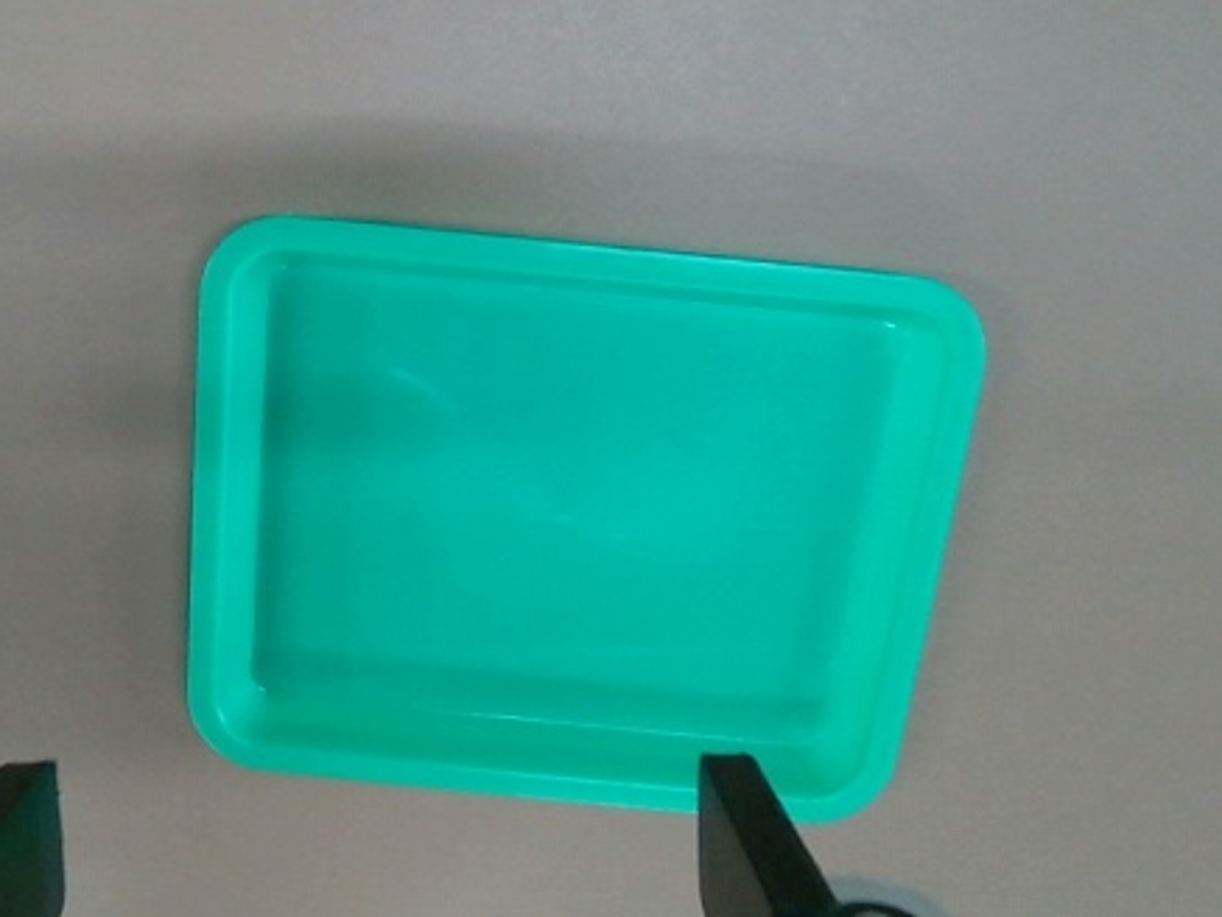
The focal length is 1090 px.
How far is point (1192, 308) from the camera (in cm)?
46.9
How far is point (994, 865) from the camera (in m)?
0.541
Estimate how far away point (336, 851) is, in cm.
55.3
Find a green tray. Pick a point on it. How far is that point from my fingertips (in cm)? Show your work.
Where the fingertips would meet: pixel (380, 775), depth ≈ 16.4 cm
Green tray: pixel (560, 518), depth ≈ 50.5 cm
Forward = object depth − fingertip depth = 50.5 − 16.4 = 34.1 cm
Right of the fingertips ≈ 6.2 cm
Down from the fingertips ≈ 0.4 cm
Distance = √(forward² + right² + down²) = √(34.1² + 6.2² + 0.4²) = 34.7 cm
